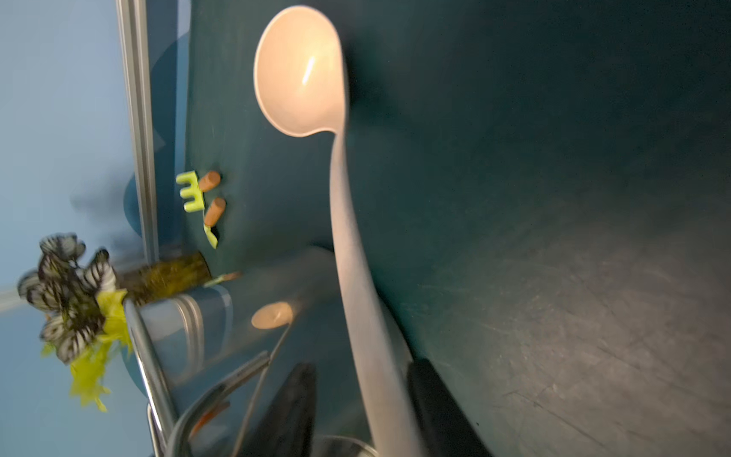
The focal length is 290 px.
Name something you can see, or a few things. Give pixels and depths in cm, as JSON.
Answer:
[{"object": "plant", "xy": [73, 296], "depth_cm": 48.8}]

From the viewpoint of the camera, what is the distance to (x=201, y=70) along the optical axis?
1.468ft

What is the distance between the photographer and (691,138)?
0.382 ft

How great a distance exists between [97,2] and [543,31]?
0.567 meters

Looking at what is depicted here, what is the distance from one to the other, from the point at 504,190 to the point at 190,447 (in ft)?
0.697

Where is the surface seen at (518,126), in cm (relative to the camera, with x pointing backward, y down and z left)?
(-15.6, -5.1, -8.2)

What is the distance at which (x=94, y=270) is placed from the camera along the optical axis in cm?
50.4

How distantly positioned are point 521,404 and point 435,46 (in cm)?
22.0

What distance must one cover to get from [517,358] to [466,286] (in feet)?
0.164

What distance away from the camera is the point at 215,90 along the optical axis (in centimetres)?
42.7

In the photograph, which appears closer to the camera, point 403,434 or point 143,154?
point 403,434

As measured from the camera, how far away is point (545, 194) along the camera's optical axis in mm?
156

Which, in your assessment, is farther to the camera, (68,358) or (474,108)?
(68,358)

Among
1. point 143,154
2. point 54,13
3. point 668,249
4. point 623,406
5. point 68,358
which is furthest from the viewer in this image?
point 143,154

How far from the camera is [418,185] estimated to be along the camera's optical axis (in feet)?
0.689

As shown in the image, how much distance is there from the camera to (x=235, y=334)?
19.8 centimetres

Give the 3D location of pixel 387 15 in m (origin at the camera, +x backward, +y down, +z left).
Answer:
(-0.195, -0.137, -0.015)

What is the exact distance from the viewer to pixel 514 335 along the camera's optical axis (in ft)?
0.610
